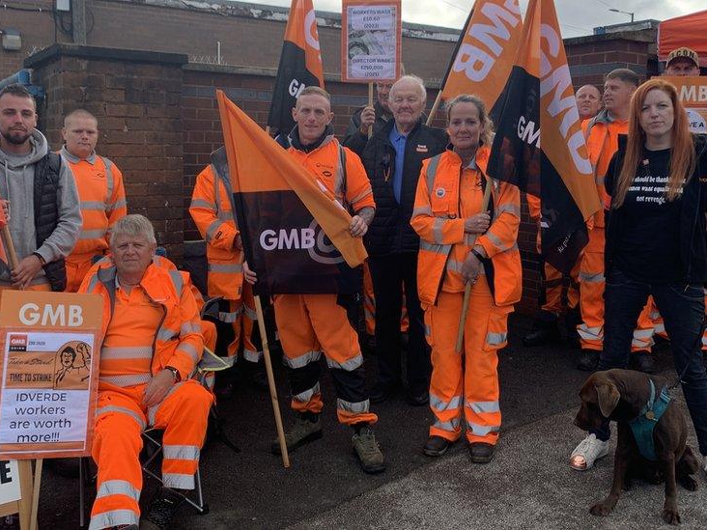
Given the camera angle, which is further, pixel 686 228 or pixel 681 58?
pixel 681 58

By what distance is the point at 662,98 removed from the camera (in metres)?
3.69

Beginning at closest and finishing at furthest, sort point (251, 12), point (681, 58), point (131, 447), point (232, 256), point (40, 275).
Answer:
1. point (131, 447)
2. point (40, 275)
3. point (232, 256)
4. point (681, 58)
5. point (251, 12)

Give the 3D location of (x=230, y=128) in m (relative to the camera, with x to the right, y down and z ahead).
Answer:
(-0.68, -0.76, 3.89)

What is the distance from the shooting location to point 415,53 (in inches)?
894

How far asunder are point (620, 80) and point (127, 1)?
1582 centimetres

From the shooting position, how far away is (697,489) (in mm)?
3713

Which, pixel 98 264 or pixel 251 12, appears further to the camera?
pixel 251 12

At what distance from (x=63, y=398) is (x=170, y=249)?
10.1 feet

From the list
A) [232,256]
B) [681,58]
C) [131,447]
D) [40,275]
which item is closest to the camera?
[131,447]

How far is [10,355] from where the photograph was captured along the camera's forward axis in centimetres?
313

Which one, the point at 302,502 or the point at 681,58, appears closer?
the point at 302,502

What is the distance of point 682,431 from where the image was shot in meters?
3.50

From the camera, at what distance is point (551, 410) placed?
486cm

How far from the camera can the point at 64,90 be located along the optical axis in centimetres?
552

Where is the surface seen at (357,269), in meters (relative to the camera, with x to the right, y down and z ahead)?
(0.03, 0.03, 4.14)

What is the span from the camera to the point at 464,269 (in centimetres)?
397

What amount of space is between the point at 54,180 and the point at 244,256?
1.17 meters

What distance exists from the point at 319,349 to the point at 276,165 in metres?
1.17

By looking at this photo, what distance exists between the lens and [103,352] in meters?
3.50

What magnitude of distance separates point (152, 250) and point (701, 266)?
2911 millimetres

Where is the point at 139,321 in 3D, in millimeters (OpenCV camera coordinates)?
(-1086, 289, 3567)

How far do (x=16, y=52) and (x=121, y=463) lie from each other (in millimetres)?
15738
